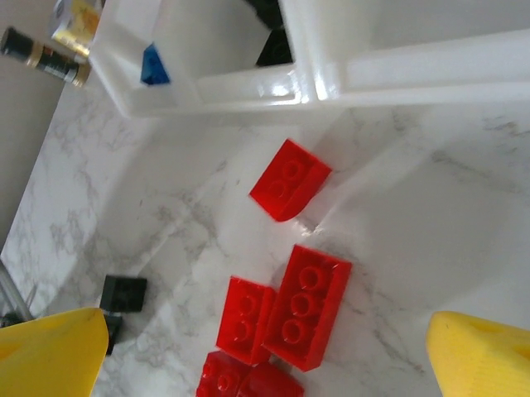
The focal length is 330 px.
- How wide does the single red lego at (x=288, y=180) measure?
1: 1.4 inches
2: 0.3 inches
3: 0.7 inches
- 1
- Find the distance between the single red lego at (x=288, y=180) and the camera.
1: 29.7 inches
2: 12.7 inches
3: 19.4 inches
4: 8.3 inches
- 4
